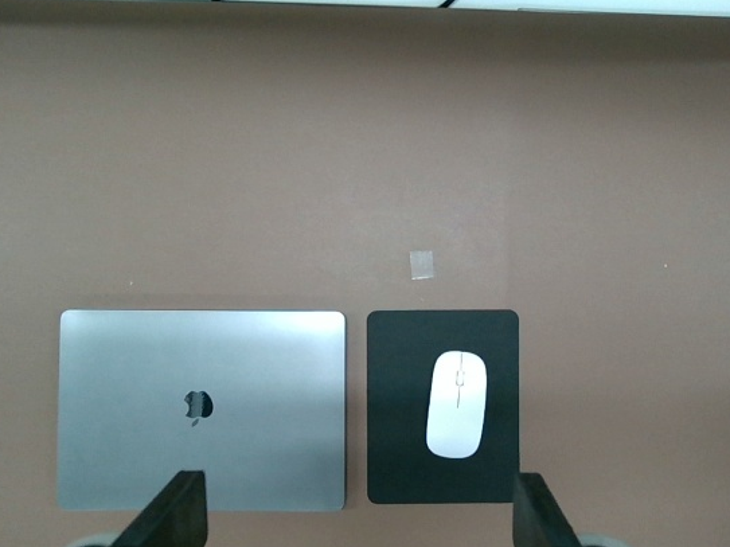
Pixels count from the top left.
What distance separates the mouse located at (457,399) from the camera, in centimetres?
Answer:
56 cm from the camera.
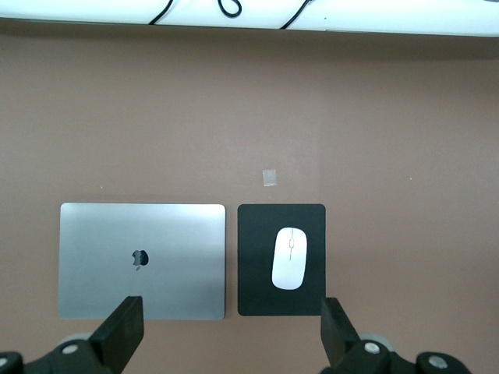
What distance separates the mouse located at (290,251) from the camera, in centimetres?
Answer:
56 cm from the camera.
